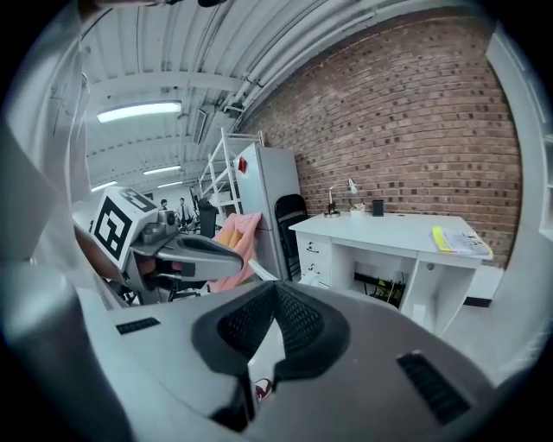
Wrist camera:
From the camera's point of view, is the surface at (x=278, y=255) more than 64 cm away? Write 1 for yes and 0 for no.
1

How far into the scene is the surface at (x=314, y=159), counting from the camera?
136 cm

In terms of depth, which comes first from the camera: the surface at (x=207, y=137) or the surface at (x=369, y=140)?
the surface at (x=369, y=140)

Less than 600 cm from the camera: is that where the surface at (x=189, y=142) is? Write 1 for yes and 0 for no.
1

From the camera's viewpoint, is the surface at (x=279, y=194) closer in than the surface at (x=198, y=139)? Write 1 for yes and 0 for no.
1

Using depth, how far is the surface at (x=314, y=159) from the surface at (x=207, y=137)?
262 cm

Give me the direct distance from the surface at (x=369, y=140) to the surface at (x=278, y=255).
141 cm

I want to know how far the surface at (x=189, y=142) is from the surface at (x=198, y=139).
43 cm

